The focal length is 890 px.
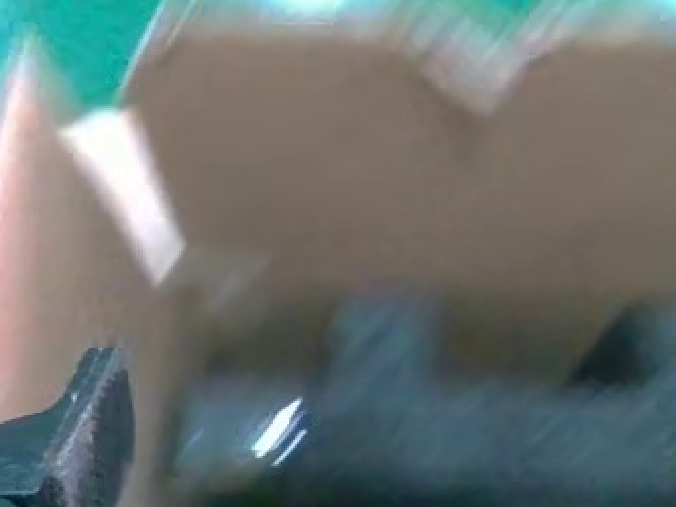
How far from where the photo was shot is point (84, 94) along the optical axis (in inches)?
18.17

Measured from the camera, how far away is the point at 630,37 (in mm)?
208

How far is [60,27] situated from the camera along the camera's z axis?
0.48 meters

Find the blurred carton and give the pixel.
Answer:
(546, 155)

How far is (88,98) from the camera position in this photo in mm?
461
